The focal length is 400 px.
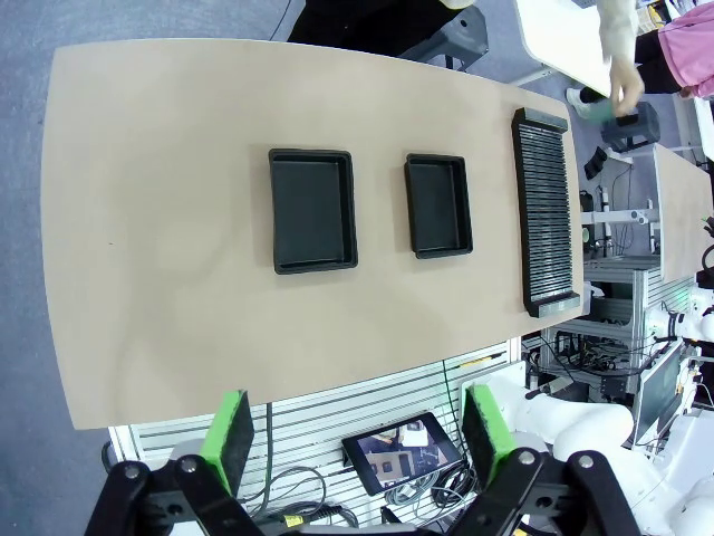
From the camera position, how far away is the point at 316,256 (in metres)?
0.648

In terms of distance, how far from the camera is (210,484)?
9.3 cm

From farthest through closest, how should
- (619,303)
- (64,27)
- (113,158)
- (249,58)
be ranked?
(619,303) > (64,27) > (249,58) > (113,158)

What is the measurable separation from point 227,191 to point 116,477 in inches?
21.06

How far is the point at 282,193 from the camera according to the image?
2.025 ft

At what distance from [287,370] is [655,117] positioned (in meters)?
3.241

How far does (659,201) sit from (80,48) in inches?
75.63

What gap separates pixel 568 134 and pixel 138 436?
1254 millimetres

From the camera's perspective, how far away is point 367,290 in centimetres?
69.6

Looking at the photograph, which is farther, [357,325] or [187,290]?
[357,325]

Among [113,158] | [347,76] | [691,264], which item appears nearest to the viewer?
[113,158]

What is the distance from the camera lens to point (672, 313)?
1442 mm

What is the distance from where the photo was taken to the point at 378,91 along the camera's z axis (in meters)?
0.686

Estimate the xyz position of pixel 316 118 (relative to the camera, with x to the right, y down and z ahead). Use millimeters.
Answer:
(-68, -257, 635)

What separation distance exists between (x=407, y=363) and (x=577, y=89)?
2732mm

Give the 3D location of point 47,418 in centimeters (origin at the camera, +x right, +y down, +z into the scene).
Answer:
(-115.4, 54.0, 110.2)

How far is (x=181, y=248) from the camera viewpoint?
0.551 m

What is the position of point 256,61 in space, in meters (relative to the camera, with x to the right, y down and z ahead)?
(-0.166, -0.346, 0.582)

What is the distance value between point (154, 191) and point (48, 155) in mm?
184

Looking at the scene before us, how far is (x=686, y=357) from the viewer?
183.8cm

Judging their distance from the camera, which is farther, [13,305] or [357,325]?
[13,305]

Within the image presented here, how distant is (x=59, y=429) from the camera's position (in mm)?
1124

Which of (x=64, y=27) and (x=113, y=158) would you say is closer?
(x=113, y=158)
